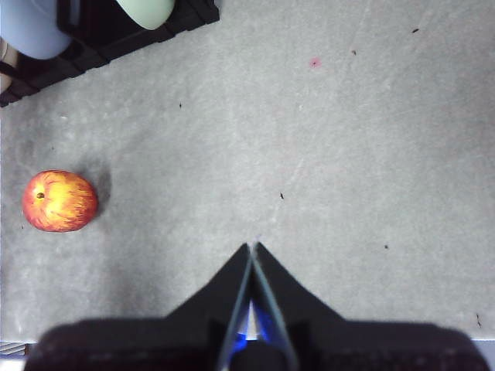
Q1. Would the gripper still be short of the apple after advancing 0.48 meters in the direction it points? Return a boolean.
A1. false

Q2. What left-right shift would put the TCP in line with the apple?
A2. left by 0.211 meters

